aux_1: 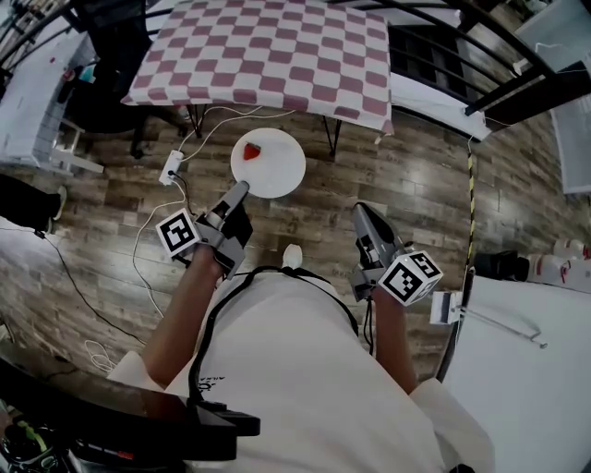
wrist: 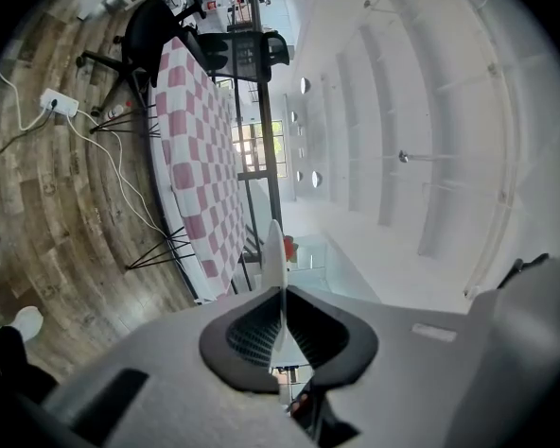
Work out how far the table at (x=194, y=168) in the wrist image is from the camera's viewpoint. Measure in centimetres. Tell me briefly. Maybe 46.0 centimetres.
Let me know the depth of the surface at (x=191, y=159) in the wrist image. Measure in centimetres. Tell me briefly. 44.0 centimetres.
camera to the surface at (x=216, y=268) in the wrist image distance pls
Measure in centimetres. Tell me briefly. Estimated at 57.8 centimetres.
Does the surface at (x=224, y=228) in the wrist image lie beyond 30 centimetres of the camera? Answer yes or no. yes
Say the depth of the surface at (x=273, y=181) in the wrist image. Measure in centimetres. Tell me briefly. About 116.3 centimetres from the camera.
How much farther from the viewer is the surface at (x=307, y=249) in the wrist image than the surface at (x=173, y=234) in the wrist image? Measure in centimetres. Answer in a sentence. My estimate is 366.1 centimetres.
